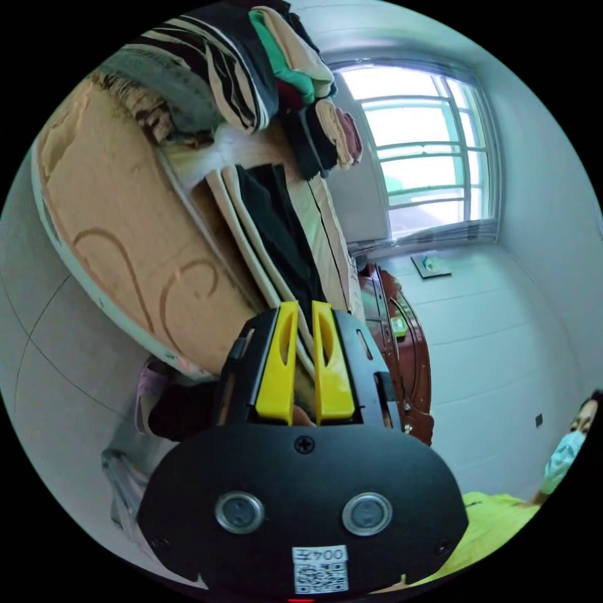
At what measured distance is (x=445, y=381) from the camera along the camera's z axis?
4.873 ft

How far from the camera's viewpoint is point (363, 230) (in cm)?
295.2

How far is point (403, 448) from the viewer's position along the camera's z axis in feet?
0.138

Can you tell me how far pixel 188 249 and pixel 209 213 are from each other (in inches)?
2.38

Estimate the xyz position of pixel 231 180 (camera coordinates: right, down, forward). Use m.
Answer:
(-0.104, -0.183, 0.204)

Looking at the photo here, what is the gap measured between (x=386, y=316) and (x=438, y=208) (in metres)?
2.434

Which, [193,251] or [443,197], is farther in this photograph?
[443,197]

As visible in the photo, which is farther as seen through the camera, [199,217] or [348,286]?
[348,286]

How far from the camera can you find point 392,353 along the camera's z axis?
174.3 cm

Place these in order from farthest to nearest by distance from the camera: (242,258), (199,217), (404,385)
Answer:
(404,385)
(242,258)
(199,217)

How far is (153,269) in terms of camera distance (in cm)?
16.6

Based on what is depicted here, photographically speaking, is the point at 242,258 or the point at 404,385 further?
the point at 404,385

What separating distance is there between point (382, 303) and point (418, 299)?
2.176 ft

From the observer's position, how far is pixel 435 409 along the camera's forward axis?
135.6cm

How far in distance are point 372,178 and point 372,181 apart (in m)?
0.064

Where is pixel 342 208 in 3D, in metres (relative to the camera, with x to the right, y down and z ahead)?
(0.664, -1.664, 2.676)

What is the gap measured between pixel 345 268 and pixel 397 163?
7.158 feet

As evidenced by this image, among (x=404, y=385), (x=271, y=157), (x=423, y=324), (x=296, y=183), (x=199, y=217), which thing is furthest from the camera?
(x=423, y=324)

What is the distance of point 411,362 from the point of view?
5.745ft

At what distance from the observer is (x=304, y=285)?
18.63 inches

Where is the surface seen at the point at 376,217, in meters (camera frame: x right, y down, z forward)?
(1.285, -1.575, 2.717)

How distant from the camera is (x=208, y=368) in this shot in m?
0.347

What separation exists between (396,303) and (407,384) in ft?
3.915
